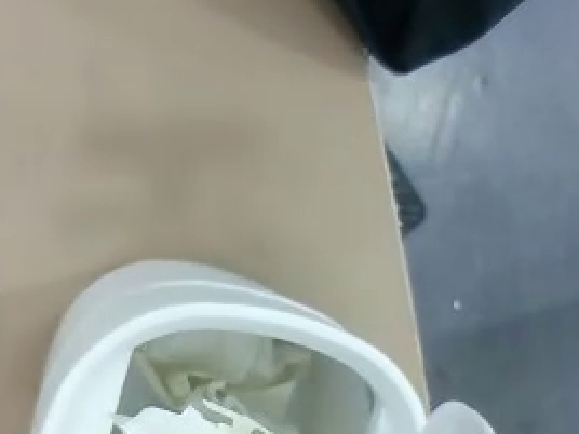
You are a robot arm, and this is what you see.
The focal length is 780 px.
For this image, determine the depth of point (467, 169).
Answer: 139.7 cm.
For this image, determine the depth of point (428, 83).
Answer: 136.9 cm.
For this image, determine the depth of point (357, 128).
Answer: 38.3 cm.
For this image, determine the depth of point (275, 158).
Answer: 37.3 cm.
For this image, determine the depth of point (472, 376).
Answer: 142.3 cm.
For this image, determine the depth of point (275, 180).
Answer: 37.4 cm.
